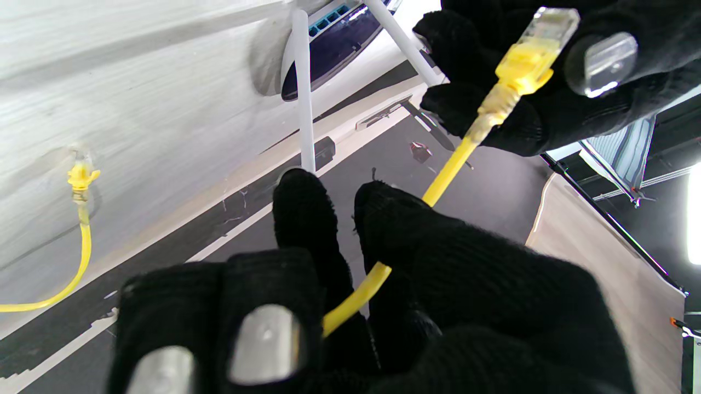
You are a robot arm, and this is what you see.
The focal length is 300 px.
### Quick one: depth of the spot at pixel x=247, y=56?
26.9 centimeters

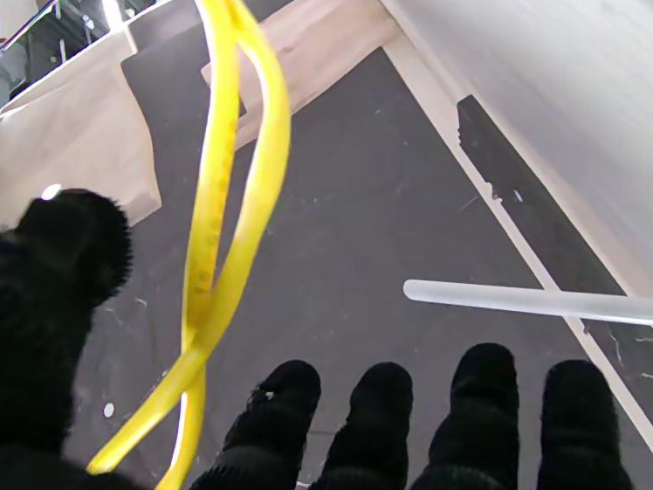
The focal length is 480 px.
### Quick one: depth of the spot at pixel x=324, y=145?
72.8 centimeters

